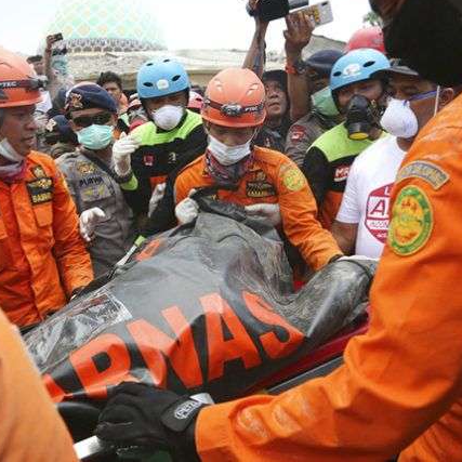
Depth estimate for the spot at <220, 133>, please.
263 cm
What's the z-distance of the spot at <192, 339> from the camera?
156 cm
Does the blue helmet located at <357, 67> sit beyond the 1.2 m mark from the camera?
Yes
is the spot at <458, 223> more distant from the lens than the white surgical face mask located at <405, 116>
No
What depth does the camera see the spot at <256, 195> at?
261 cm
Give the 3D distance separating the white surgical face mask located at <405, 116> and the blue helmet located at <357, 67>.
60 cm
